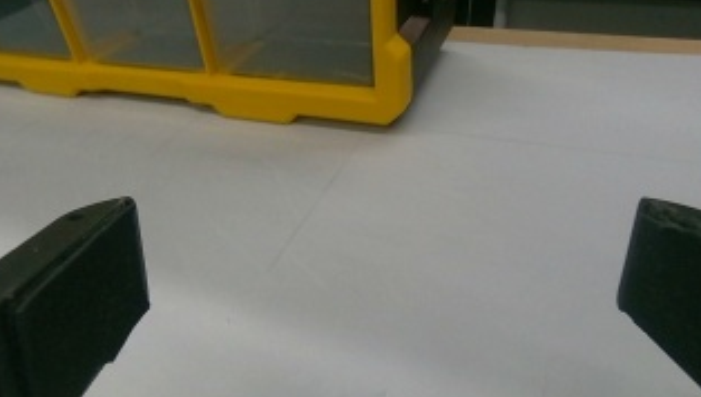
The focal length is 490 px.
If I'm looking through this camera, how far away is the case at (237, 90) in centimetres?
30.9 cm.
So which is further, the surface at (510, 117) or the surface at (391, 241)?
The surface at (510, 117).
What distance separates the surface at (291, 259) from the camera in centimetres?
21.6 cm.
